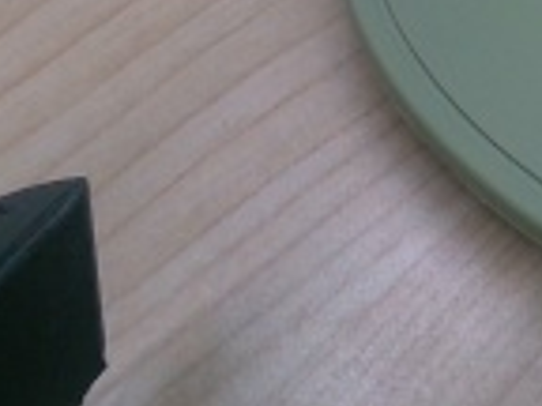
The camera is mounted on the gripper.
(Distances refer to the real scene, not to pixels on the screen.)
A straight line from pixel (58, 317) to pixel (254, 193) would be 0.051 m long.
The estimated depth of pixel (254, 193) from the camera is 0.131 m.
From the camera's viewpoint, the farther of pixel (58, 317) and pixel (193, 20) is pixel (193, 20).
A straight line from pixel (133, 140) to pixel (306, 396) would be 0.052 m long.
